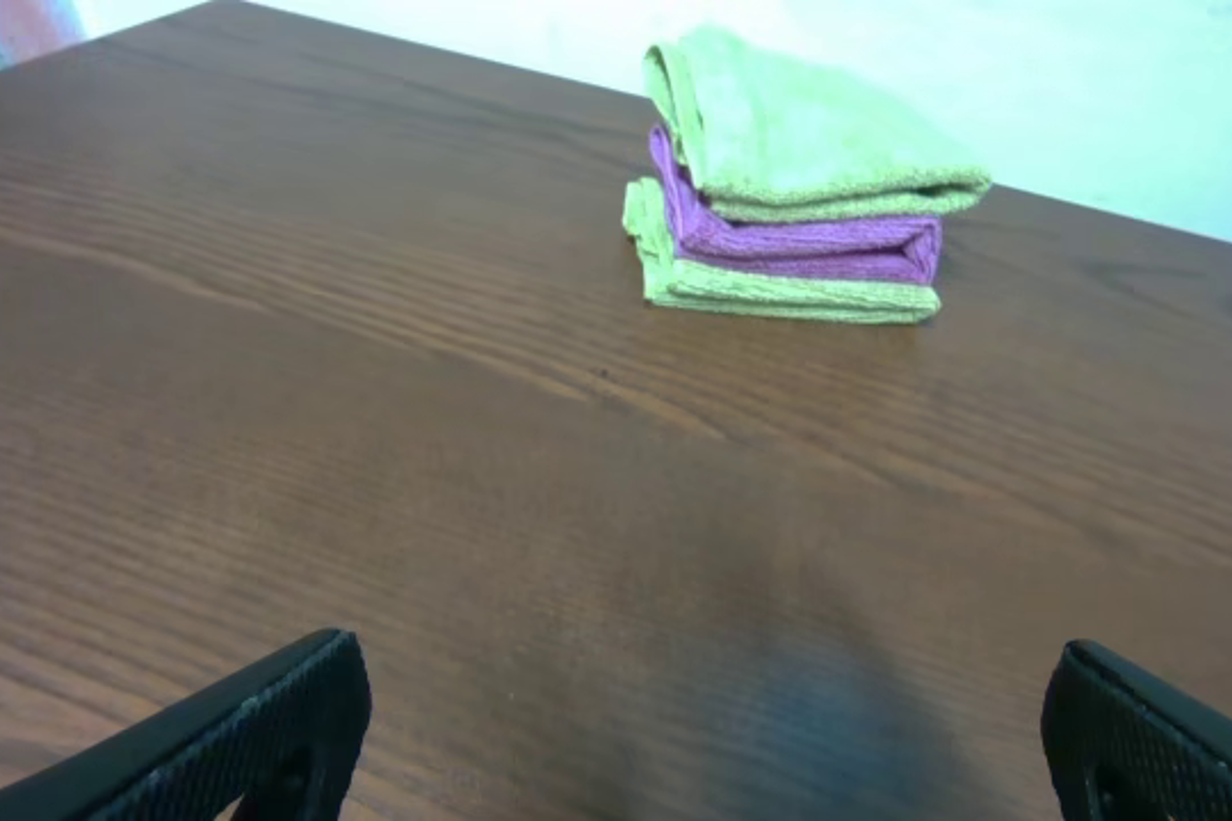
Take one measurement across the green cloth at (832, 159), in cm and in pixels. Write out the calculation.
True size ≈ 16.5 cm
Opposite edges: (653, 100), (969, 205)
Size in pixels = √((969 - 653)² + (205 - 100)²) = 333 px
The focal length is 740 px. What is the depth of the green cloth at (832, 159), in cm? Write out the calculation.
Distance = focal length × true size / size in pixels = 740 × 16.5 / 333 = 36.7 cm
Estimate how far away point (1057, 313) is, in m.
0.444
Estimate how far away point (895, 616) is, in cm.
27.2
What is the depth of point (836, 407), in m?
0.351
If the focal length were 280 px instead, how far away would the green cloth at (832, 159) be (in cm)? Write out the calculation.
Distance = focal length × true size / size in pixels = 280 × 16.5 / 333 = 13.9 cm
